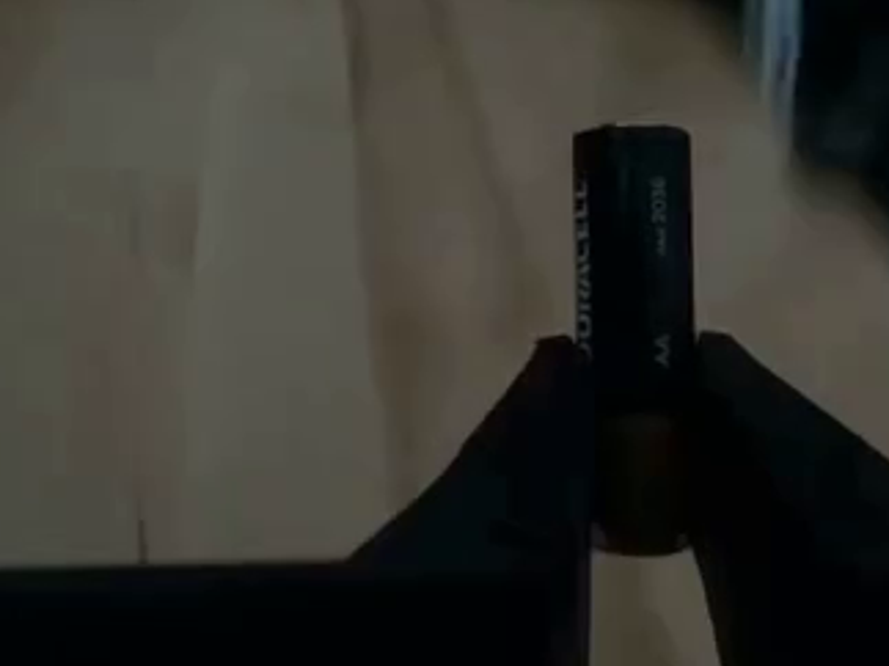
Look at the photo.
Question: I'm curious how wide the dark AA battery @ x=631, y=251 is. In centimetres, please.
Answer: 1.4 cm

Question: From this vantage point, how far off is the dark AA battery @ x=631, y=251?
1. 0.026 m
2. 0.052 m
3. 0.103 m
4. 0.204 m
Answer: 3.

